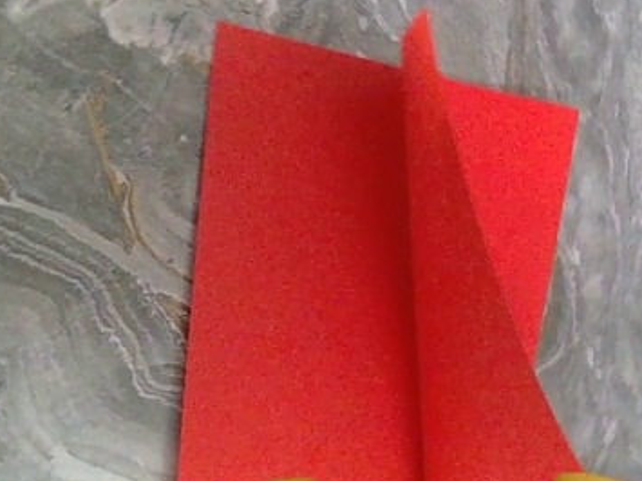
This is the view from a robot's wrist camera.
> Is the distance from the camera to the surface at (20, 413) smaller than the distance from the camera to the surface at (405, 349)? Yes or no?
Yes.
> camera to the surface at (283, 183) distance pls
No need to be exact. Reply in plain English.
Looks like 144 millimetres.
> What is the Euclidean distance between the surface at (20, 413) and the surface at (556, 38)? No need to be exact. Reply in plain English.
~148 millimetres
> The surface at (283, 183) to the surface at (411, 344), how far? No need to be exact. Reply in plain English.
roughly 50 millimetres
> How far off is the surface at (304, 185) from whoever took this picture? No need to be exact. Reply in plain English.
I'd say 146 millimetres.
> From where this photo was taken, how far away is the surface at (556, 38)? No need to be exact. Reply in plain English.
Approximately 179 millimetres.
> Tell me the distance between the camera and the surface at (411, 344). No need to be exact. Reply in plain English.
Depth: 164 millimetres.
